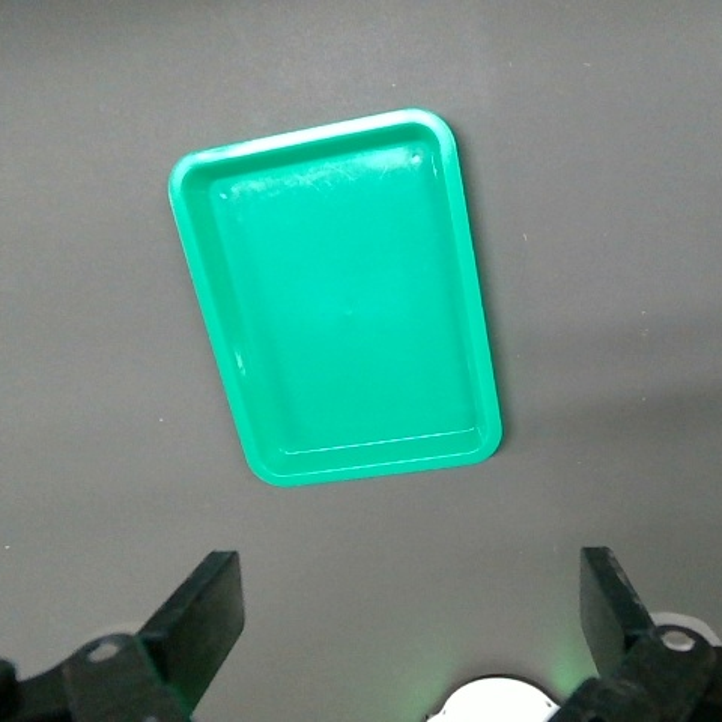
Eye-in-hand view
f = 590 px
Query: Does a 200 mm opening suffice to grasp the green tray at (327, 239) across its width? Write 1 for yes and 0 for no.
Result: 0
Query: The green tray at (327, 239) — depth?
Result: Roughly 553 mm
